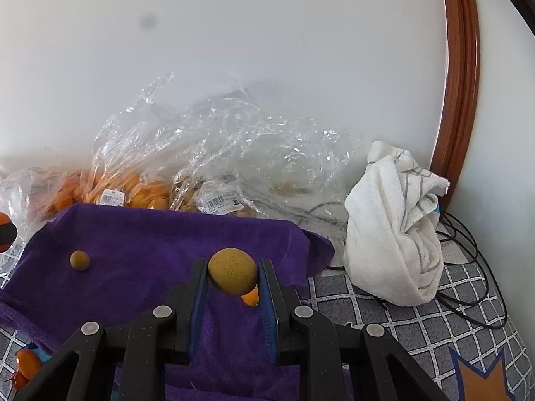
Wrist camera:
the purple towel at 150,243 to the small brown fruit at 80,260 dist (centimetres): 9.7
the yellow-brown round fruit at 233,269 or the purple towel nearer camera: yellow-brown round fruit
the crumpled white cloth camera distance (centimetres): 19.6
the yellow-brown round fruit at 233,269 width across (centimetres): 2.2
